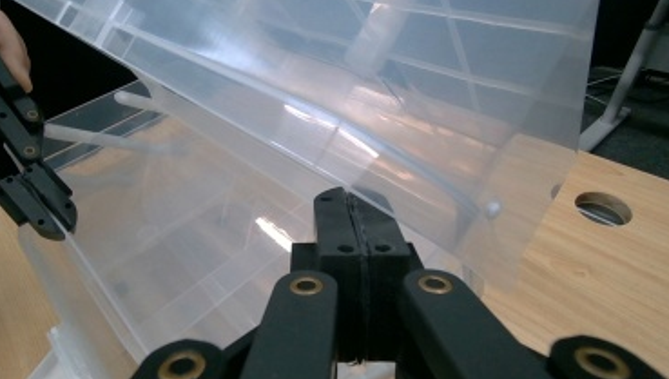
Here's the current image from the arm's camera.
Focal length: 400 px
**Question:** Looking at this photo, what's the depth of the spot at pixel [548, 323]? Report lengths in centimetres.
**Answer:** 32.5 cm

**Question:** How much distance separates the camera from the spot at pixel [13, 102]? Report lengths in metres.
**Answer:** 0.208 m

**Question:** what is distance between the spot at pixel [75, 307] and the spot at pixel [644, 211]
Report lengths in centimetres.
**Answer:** 51.3 cm

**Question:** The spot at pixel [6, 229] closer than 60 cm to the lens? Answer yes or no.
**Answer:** Yes

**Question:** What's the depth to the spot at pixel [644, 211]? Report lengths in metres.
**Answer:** 0.409 m

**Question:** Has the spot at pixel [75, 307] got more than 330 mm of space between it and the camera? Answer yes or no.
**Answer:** No

